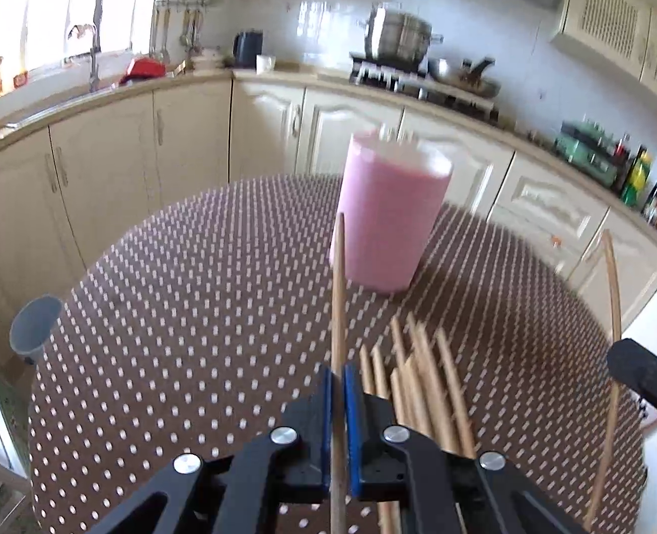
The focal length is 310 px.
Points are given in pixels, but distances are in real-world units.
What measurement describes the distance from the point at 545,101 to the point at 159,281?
1.669 m

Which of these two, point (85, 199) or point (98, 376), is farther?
point (85, 199)

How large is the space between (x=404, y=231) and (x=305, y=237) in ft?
0.366

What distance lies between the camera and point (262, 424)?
6.15 inches

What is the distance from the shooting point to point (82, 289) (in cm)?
20.7

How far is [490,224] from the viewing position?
40.6cm

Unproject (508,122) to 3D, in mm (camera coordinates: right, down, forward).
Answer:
(868, -733, 1219)

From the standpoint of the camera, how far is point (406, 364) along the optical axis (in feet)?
0.645

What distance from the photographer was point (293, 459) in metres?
0.068

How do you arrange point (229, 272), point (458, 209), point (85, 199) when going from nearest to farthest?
point (229, 272) → point (458, 209) → point (85, 199)

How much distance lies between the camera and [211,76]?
3.613 feet

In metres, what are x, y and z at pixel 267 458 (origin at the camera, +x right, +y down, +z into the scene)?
(-0.015, 0.046, 0.064)

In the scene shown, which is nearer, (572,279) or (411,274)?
(411,274)

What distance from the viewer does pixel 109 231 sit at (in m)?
0.995

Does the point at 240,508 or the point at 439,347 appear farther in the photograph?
the point at 439,347

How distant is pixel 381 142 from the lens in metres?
0.248

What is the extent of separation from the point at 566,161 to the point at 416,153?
1.067 meters

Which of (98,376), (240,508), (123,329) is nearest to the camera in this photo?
(240,508)

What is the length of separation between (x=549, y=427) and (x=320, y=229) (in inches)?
11.10

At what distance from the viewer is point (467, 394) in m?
0.189

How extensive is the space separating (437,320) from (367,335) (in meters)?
0.066

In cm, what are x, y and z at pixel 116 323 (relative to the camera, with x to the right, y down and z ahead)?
(-15.9, 3.8, 19.0)

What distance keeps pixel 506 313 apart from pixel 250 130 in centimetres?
137.8
